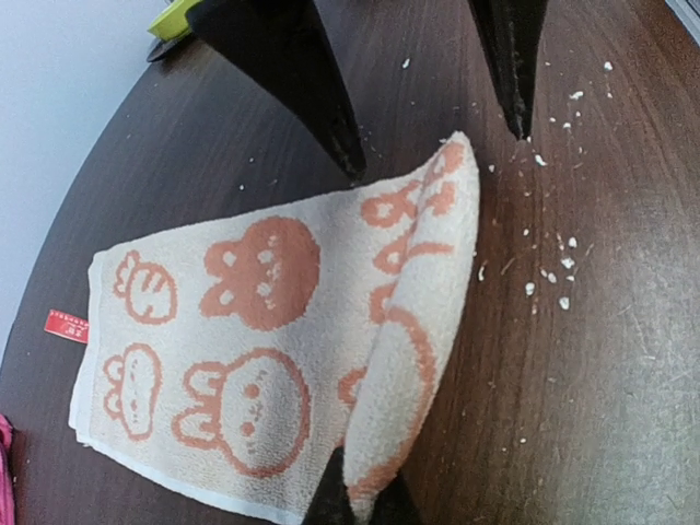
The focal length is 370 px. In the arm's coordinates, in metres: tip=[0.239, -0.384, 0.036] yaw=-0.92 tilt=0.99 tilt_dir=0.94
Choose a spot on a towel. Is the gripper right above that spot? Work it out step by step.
Towel: at (264, 339)
Spot straight below the gripper: (392, 463)
Gap right in the picture ≈ -0.048 m
Gap up in the picture ≈ 0.047 m
Picture right, in the arm's axes = (cos(yaw), sin(yaw)) = (cos(-0.92), sin(-0.92)) = (0.606, -0.796)
Picture up, in the arm's axes = (-sin(yaw), cos(yaw)) = (0.796, 0.606)
Move = gap right × picture right + gap up × picture up = -0.048 × (0.606, -0.796) + 0.047 × (0.796, 0.606) = (0.008, 0.067) m
Target = tip + move = (0.239, -0.384) + (0.008, 0.067) = (0.247, -0.317) m
Distance to move = √(0.008² + 0.067²) = 0.067 m
Lined up (within 0.02 m)? 0.067 ≥ 0.02, so no
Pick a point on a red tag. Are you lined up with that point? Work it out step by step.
Red tag: at (61, 325)
Spot straight below the gripper: (392, 463)
Gap right in the picture ≈ -0.305 m
Gap up in the picture ≈ 0.084 m
Picture right, in the arm's axes = (cos(yaw), sin(yaw)) = (cos(-0.92), sin(-0.92)) = (0.606, -0.796)
Picture up, in the arm's axes = (-sin(yaw), cos(yaw)) = (0.796, 0.606)
Move = gap right × picture right + gap up × picture up = -0.305 × (0.606, -0.796) + 0.084 × (0.796, 0.606) = (-0.118, 0.294) m
Target = tip + move = (0.239, -0.384) + (-0.118, 0.294) = (0.121, -0.090) m
Distance to move = √((-0.118)² + 0.294²) = 0.317 m
Lined up (within 0.02 m)? 0.317 ≥ 0.02, so no
